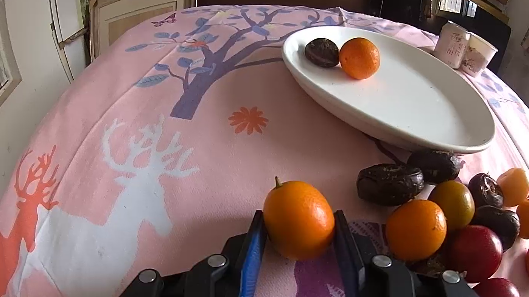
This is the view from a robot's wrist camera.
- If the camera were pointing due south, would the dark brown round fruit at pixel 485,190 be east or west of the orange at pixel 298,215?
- west
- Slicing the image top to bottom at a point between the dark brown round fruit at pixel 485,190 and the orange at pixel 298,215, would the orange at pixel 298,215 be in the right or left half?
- left
